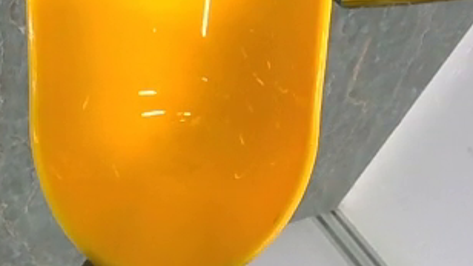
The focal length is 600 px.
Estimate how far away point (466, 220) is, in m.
0.719
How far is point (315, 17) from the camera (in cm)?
11.2
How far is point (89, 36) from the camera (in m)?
0.111
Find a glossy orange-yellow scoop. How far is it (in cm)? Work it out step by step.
Position in the image: (175, 42)
Edges: (40, 179), (309, 179)
Apparent span = 309 - 40 = 269 px
Physical span ≈ 5.3 cm
Depth = focal length · physical span / apparent span = 600 · 5.3 / 269 = 11.8 cm
